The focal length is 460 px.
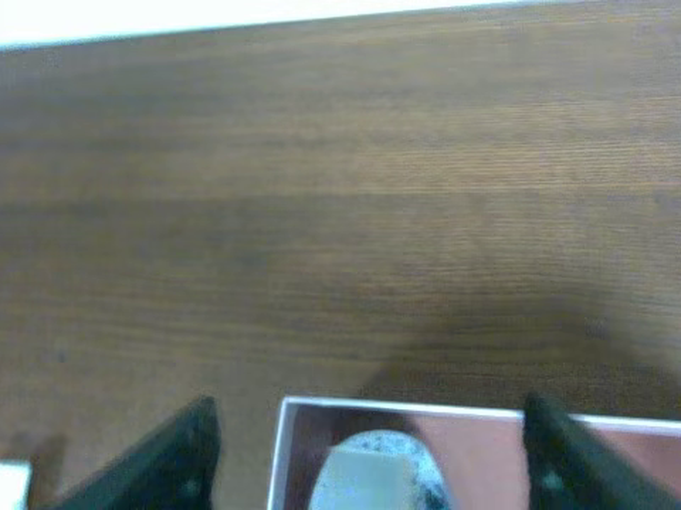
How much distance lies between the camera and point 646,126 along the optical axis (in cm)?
26.1

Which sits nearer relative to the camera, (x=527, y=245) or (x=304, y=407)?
(x=304, y=407)

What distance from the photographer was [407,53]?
316 millimetres

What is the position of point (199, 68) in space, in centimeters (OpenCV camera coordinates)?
(-10.7, -14.2, 35.0)

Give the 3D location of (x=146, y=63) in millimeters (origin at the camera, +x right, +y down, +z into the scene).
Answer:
(-152, -152, 365)

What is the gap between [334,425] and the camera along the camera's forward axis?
0.501 feet

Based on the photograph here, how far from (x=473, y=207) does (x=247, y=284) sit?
0.14 metres

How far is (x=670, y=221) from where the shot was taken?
0.24m

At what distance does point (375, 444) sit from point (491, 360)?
112mm

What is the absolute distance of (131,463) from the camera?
6.7cm

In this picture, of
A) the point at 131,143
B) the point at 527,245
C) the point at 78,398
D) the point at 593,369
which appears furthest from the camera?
the point at 131,143

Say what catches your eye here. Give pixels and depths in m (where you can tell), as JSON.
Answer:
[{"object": "container", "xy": [483, 456], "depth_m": 0.215}, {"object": "clear bottle", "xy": [365, 479]}]

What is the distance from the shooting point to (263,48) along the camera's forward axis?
0.34 metres

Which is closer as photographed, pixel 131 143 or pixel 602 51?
pixel 602 51

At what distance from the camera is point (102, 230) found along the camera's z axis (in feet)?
1.03

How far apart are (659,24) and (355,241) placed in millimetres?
239

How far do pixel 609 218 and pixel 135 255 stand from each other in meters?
0.29

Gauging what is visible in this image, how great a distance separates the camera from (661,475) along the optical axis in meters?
0.20
